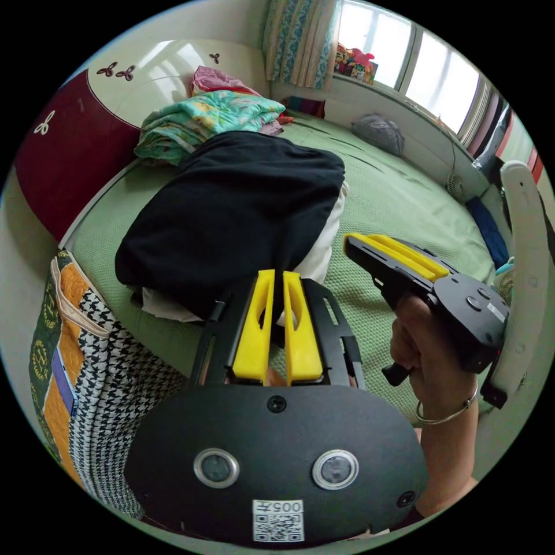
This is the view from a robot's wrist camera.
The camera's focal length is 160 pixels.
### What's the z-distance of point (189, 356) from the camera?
The camera is 20.4 centimeters from point (189, 356).

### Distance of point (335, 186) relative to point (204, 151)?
About 20.8 centimeters, straight-line.

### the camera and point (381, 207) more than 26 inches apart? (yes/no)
no

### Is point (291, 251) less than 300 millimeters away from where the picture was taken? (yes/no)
yes

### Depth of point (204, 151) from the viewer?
That's 18.7 centimeters.

